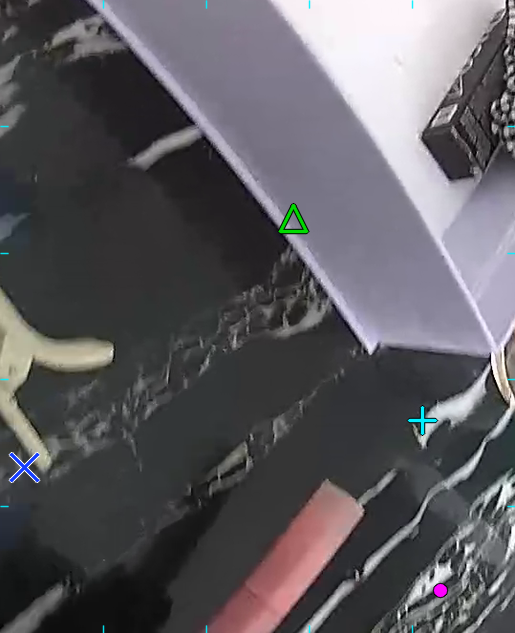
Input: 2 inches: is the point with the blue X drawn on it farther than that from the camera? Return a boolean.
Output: True
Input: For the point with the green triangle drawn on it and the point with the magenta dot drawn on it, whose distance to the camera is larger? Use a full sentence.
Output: Of the point with the green triangle drawn on it and the point with the magenta dot drawn on it, the more distant from the viewpoint is the point with the magenta dot drawn on it.
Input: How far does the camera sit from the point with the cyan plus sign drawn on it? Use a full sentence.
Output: The camera sees the point with the cyan plus sign drawn on it at a depth of 9 inches.
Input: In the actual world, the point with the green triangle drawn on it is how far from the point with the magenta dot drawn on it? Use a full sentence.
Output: The distance separating the point with the green triangle drawn on it and the point with the magenta dot drawn on it is roughly 8 inches.
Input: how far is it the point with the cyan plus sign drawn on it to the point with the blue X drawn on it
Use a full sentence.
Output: Taking depth into account, the point with the cyan plus sign drawn on it and the point with the blue X drawn on it are 6 inches apart.
